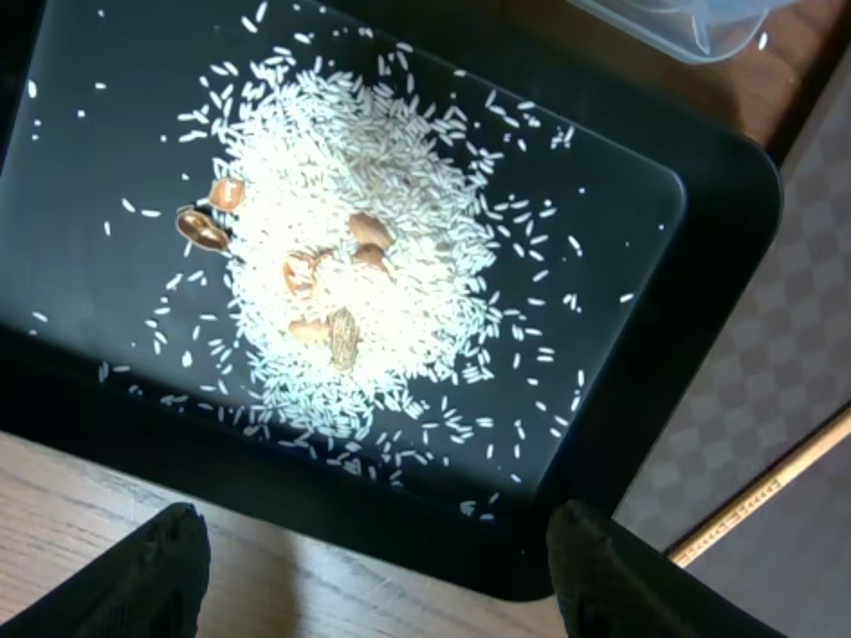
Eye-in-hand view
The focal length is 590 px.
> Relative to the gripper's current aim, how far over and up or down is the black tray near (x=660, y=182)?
You point straight at the black tray after moving 112mm right and 22mm up.
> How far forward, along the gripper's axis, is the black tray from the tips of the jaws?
The remaining forward travel before the fingers are even with the black tray is 158mm.
